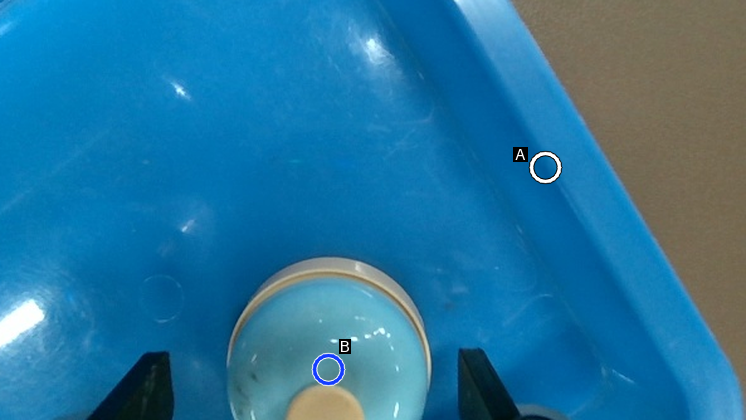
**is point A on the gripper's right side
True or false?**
True.

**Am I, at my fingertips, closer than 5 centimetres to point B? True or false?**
True.

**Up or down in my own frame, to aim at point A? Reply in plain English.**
Move the hand up.

